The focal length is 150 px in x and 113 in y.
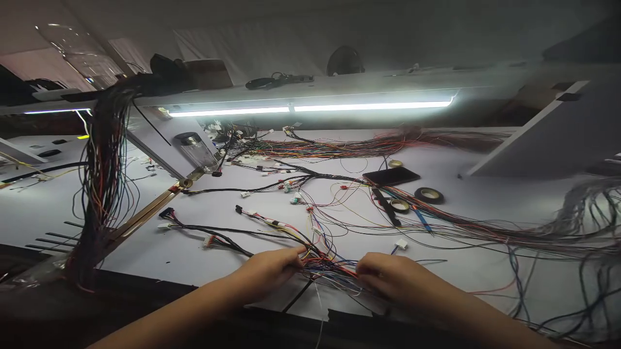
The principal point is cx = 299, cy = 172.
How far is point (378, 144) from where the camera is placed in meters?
0.674

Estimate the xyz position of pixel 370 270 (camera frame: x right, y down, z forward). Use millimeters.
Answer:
(113, 207, 245)

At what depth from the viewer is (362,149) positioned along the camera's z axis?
659mm

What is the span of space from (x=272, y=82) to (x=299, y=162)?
368mm

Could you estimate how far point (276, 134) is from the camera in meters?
0.928

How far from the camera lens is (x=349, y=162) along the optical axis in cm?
59.9

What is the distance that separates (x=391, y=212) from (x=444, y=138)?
0.578 metres

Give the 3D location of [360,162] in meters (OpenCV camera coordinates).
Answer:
(0.235, -0.056, 0.593)

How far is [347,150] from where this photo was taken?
66.2 cm

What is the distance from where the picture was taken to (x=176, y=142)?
1.674ft

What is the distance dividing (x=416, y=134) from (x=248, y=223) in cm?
84.6

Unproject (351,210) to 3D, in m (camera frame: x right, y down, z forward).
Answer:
(0.138, 0.132, 0.412)

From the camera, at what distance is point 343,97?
281mm

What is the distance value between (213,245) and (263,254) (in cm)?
17.2

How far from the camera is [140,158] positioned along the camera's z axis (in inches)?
31.04

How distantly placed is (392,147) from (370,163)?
0.551ft

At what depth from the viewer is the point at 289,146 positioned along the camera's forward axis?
0.717 m
